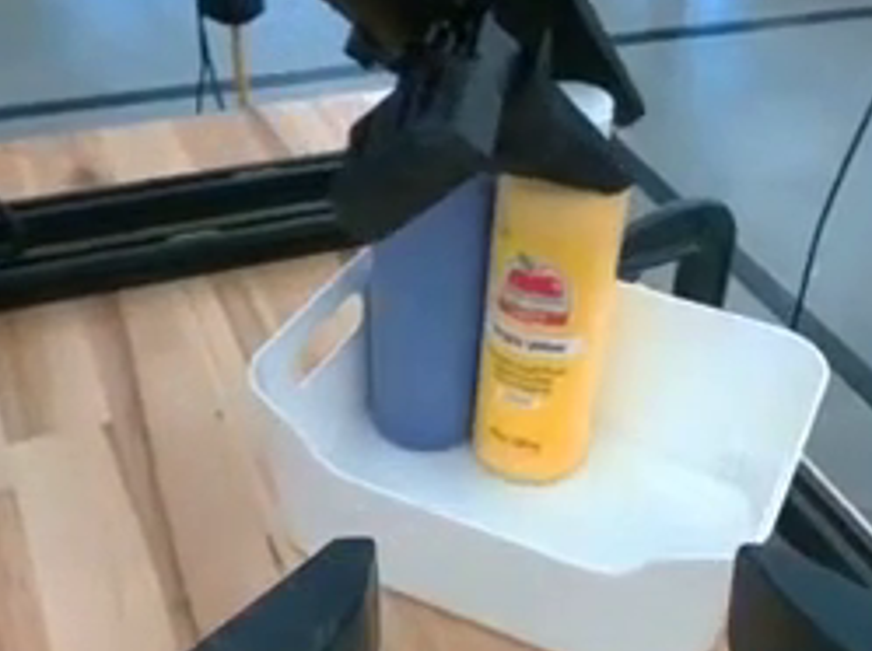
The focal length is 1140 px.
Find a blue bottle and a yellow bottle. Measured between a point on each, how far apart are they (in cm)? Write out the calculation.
Blue bottle: at (421, 323), depth ≈ 44.2 cm
Yellow bottle: at (548, 327), depth ≈ 42.7 cm
Gap across the image ≈ 4.8 cm
Depth gap = 44.2 − 42.7 = 1.5 cm
Distance = √(gap across the image² + depth gap²) = √(4.8² + 1.5²) = 5.0 cm
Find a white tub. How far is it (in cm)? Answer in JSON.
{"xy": [548, 502], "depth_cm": 48.6}
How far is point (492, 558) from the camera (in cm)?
40.6
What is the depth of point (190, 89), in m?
2.730
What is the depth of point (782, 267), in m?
2.246
